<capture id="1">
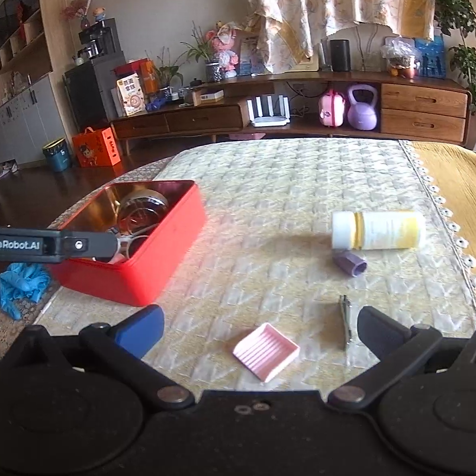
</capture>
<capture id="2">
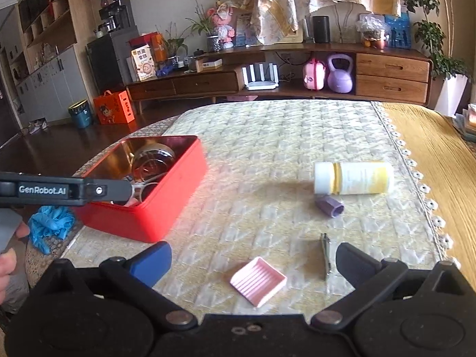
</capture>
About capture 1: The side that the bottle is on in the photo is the right.
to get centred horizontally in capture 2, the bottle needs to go left.
